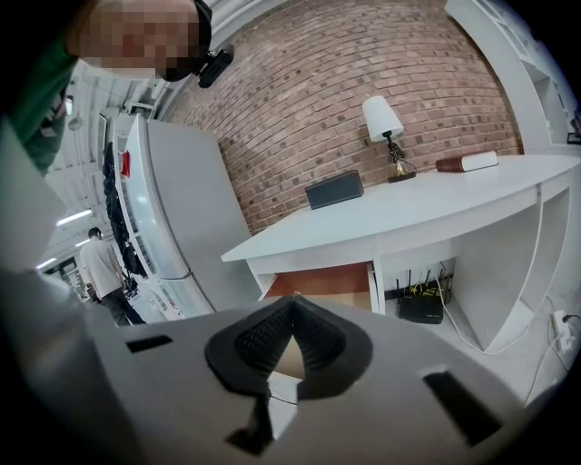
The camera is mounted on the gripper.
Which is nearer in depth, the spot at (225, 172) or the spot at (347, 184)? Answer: spot at (347, 184)
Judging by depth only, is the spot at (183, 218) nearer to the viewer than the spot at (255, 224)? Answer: Yes
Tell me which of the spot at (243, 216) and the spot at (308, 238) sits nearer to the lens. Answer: spot at (308, 238)
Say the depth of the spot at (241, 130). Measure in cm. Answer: 81.1
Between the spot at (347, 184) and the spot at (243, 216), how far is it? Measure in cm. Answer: 74.1
